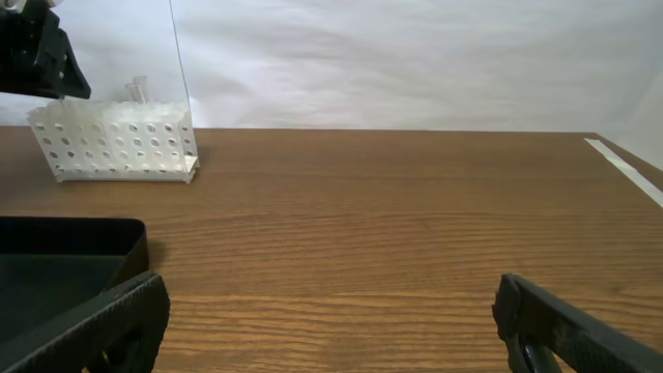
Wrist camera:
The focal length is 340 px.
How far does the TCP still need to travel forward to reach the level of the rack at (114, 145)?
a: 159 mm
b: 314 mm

b

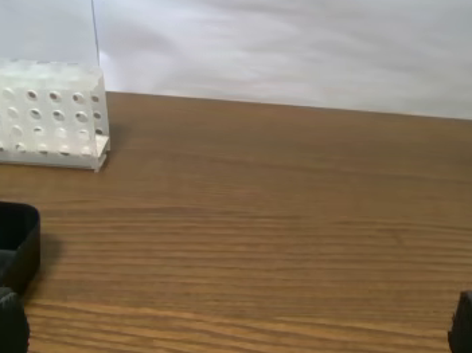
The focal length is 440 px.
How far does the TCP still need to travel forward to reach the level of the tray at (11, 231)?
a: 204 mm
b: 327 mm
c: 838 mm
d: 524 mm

a

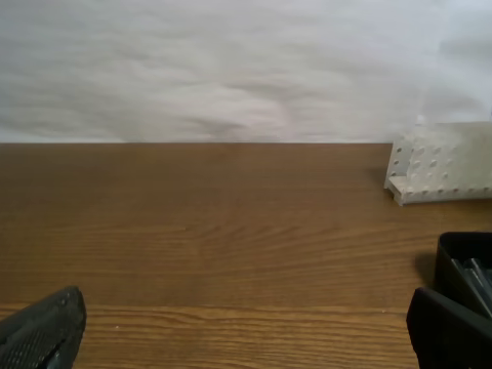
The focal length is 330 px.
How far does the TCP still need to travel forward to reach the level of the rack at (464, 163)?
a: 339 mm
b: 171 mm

a

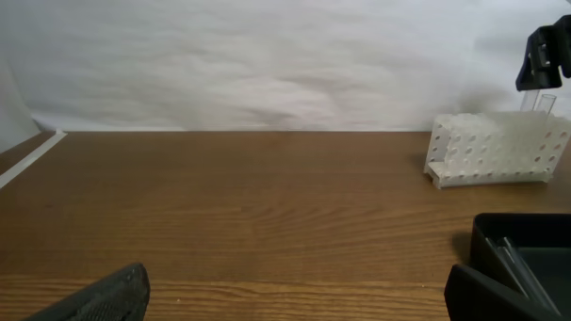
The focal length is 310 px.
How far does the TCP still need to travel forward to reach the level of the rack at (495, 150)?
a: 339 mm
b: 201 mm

a

